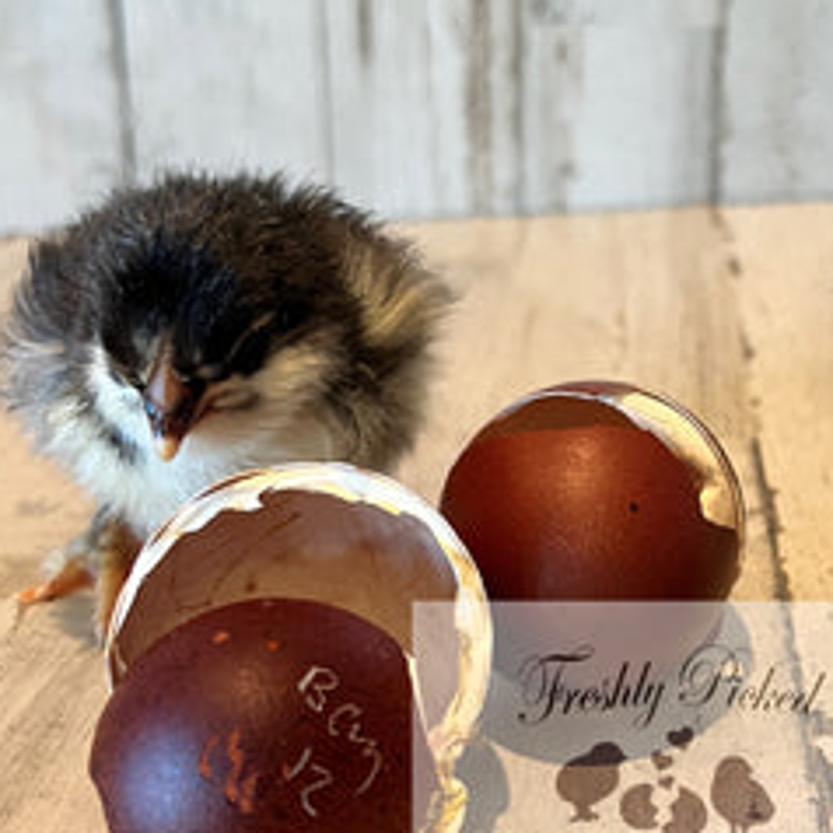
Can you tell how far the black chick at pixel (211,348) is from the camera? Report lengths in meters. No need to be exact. 0.31
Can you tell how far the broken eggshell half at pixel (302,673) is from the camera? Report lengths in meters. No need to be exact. 0.26
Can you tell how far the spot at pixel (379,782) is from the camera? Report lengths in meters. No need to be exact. 0.26
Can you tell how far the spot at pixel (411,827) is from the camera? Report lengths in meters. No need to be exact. 0.26
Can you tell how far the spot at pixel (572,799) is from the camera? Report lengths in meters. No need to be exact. 0.29
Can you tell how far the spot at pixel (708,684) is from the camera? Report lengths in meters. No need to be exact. 0.31
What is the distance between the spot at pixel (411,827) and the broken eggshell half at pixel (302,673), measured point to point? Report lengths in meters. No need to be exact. 0.02
